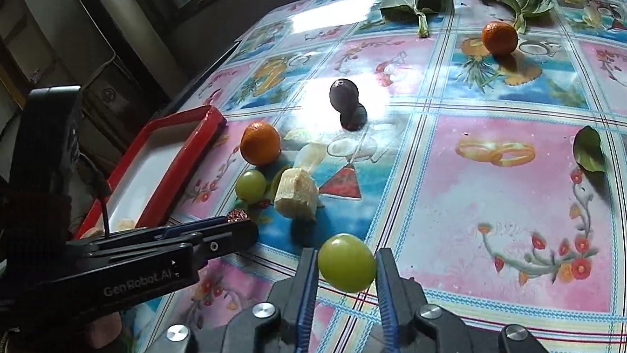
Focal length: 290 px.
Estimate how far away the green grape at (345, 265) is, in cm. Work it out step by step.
Real size ≈ 2.3 cm
Edge pixels: (331, 286), (362, 241)
Size in pixels = sqrt((362 - 331)^2 + (286 - 241)^2) = 55 px
Depth = focal length * real size / size in pixels = 290 * 2.3 / 55 = 12.1 cm
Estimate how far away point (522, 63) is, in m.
0.206
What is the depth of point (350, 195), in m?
0.187
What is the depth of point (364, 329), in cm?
13.1
